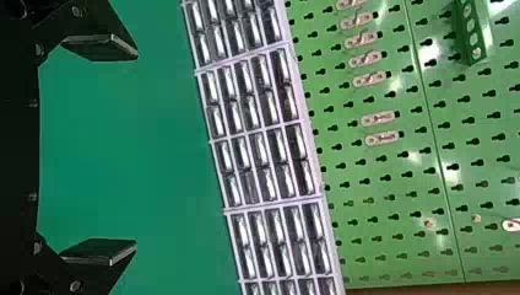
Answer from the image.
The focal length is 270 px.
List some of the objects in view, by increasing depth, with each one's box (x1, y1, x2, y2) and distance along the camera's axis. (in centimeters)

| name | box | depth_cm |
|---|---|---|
| green metal bracket | [455, 0, 493, 65] | 54.6 |
| white plastic grid tray | [182, 0, 345, 295] | 57.8 |
| green perforated metal panel | [286, 0, 520, 289] | 63.5 |

